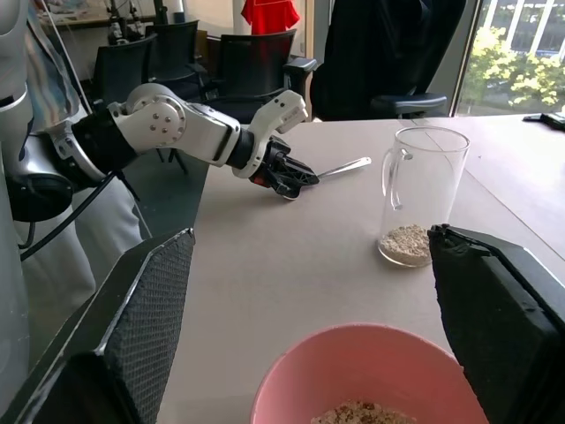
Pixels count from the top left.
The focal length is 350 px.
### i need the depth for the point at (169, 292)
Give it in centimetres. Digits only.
7.9

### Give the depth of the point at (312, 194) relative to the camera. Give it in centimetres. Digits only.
47.1

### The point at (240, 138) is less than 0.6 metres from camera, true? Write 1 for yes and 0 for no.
1

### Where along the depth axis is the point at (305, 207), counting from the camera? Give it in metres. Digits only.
0.447

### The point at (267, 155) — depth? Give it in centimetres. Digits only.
43.2

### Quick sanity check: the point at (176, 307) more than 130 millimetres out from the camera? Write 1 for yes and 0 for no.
0

